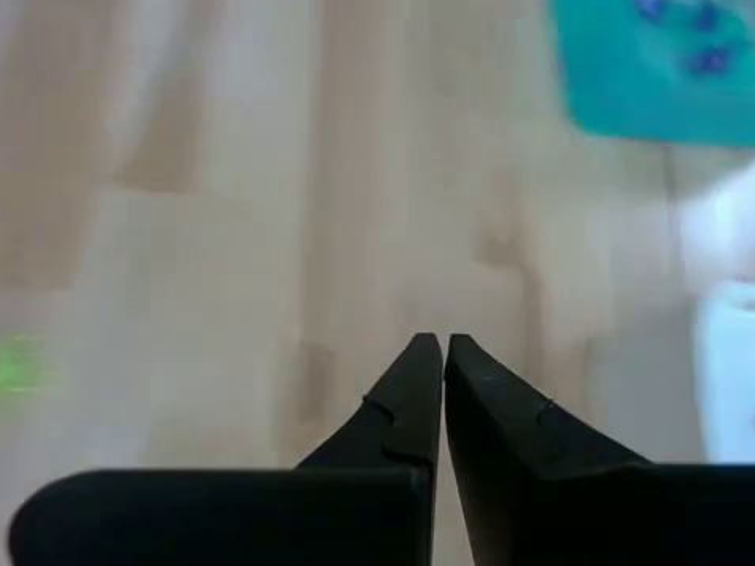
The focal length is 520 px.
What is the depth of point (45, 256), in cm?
21.1
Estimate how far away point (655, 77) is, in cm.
24.7
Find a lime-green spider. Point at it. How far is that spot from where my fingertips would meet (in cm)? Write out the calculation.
Where the fingertips would meet: at (452, 365), depth ≈ 10.9 cm
Lime-green spider: at (0, 368), depth ≈ 19.8 cm
Forward = object depth − fingertip depth = 19.8 − 10.9 = 8.9 cm
Right of the fingertips ≈ -16.6 cm
Down from the fingertips ≈ 1.7 cm
Straight-line distance = √(forward² + right² + down²) = √(8.9² + (-16.6)² + 1.7²) = 18.9 cm
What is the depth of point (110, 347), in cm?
21.0
